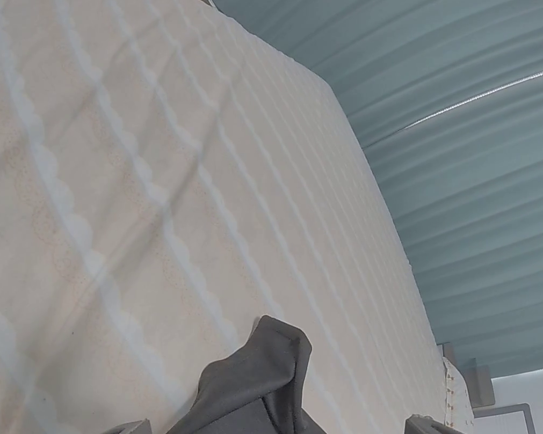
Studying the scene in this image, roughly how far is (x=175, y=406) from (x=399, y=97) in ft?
5.201

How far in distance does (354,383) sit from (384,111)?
1395 millimetres

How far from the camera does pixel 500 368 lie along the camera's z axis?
4.319ft

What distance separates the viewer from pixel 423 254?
1460mm

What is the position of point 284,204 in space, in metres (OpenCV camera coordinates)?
(0.019, -0.018, 0.409)

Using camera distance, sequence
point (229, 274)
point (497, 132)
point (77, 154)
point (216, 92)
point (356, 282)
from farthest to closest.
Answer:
point (497, 132), point (356, 282), point (216, 92), point (229, 274), point (77, 154)

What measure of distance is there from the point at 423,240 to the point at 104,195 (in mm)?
1589

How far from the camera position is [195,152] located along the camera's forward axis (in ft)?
0.980

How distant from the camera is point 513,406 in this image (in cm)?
101.5

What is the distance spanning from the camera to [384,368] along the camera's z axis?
1.617 feet

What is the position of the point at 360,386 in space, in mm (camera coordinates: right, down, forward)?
(148, 269, 382)

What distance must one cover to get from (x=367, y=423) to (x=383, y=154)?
53.83 inches

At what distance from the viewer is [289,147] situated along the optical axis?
515 mm

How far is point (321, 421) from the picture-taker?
27.1 cm

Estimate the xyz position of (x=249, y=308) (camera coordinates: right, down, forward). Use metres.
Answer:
(-0.022, 0.090, 0.266)

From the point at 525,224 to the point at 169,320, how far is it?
5.579ft

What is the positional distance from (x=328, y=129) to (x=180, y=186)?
678 mm

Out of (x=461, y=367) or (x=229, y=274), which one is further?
(x=461, y=367)

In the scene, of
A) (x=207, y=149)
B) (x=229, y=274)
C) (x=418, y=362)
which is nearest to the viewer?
(x=229, y=274)

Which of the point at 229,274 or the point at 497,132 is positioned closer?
the point at 229,274

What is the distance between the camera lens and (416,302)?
3.410 feet

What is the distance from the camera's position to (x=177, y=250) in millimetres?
229
